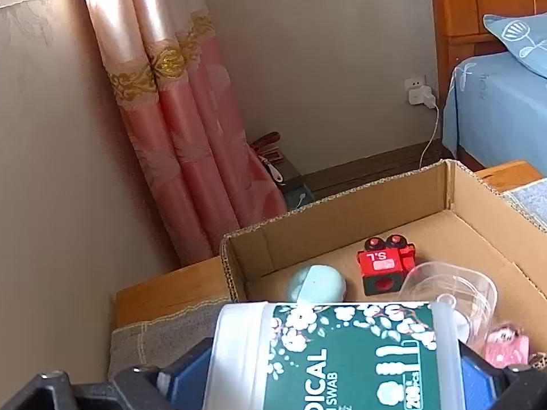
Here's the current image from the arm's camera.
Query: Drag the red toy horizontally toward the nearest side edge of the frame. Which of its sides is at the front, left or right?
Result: Right.
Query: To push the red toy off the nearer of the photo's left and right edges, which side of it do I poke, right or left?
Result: Left.
